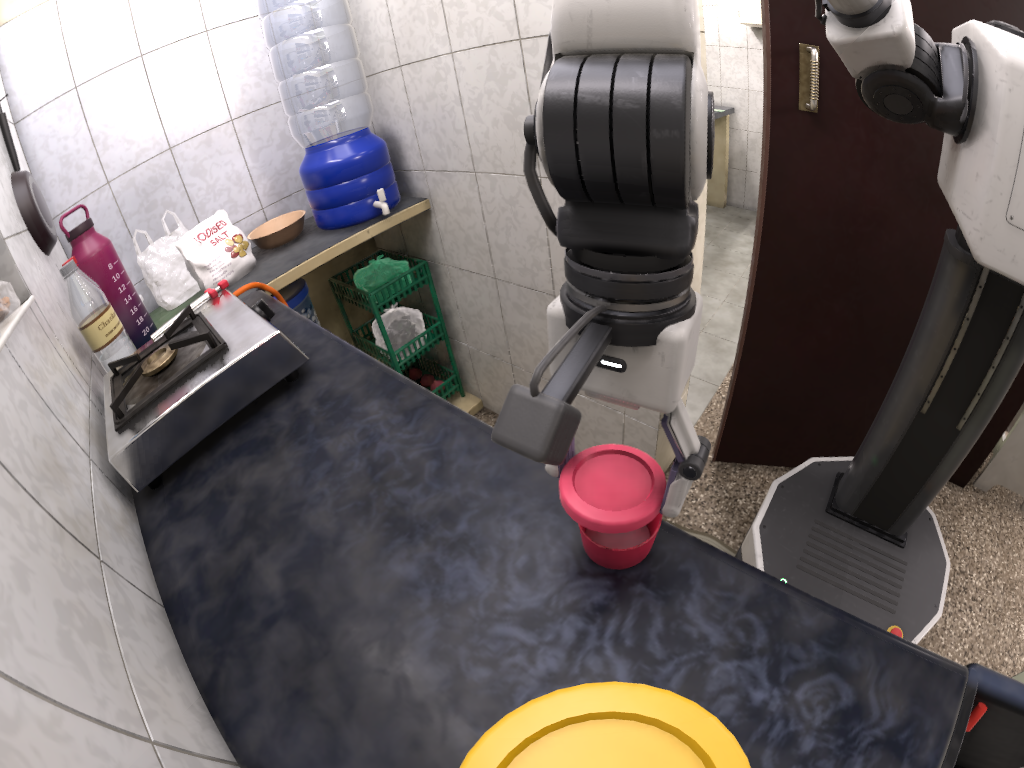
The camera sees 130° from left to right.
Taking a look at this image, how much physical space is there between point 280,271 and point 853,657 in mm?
1192

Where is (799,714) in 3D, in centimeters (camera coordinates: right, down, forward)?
(20.3, 23.3, 21.1)

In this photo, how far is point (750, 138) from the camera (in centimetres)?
249.3

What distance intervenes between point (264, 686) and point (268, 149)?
136.2cm

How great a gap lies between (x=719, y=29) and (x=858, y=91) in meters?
2.881

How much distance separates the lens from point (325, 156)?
972mm

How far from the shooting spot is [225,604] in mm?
341

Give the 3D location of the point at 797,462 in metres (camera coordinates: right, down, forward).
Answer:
(0.895, 0.246, 1.202)

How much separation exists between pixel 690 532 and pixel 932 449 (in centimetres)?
70.8

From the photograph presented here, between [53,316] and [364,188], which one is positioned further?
[364,188]

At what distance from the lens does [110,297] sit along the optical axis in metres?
0.669

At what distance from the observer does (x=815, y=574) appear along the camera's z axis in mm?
754

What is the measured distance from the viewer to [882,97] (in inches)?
11.49

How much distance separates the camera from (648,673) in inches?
10.45

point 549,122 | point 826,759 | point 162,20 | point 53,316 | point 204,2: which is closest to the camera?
point 549,122

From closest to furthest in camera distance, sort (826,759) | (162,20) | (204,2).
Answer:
(826,759)
(162,20)
(204,2)

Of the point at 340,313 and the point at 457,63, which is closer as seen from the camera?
the point at 457,63

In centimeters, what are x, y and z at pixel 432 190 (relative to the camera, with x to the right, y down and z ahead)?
(-21.7, -52.9, 114.1)

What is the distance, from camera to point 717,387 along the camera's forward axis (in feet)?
5.154

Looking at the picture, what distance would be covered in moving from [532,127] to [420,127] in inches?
40.43

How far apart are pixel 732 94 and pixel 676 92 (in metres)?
3.258

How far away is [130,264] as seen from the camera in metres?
0.900

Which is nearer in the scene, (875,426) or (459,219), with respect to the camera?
(875,426)
